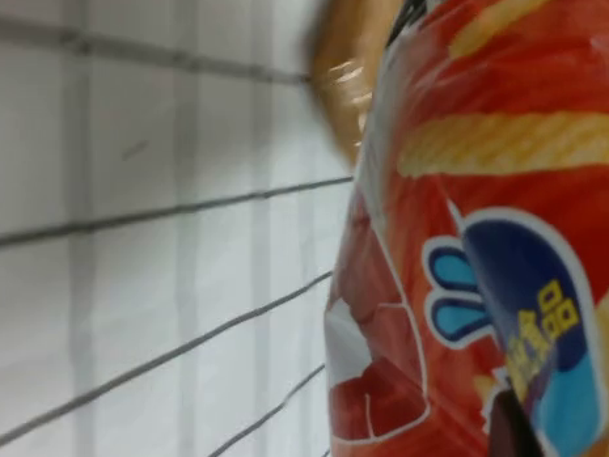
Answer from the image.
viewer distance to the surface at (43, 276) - 19.4 centimeters
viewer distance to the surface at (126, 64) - 22.5 centimeters
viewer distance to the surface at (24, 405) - 18.8 centimeters
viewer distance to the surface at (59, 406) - 20.0 centimeters
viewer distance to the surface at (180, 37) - 25.3 centimeters
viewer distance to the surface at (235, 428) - 29.0 centimeters
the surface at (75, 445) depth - 20.6 centimeters
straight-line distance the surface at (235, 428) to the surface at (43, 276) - 12.0 centimeters
